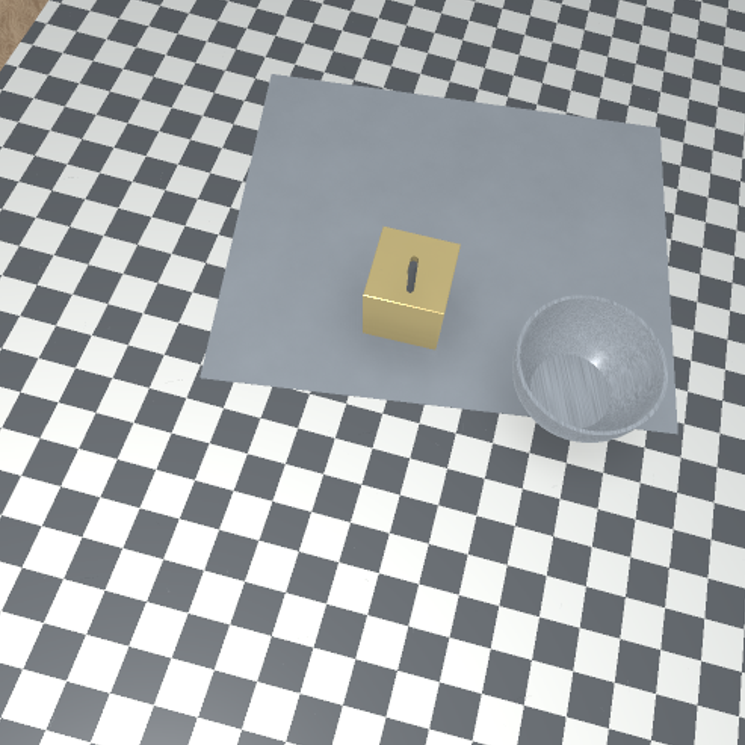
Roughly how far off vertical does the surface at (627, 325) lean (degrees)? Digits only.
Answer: 6
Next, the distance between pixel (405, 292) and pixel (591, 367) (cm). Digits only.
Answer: 16.3
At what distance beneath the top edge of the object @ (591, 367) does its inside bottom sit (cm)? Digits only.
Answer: 5.2
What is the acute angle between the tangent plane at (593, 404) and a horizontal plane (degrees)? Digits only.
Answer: 0
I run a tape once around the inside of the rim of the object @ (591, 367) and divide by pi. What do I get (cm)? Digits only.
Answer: 10.4
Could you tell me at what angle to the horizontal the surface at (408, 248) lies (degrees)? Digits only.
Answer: 1
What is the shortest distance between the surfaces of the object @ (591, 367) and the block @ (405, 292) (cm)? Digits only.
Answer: 5.6
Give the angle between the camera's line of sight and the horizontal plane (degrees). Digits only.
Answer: 65
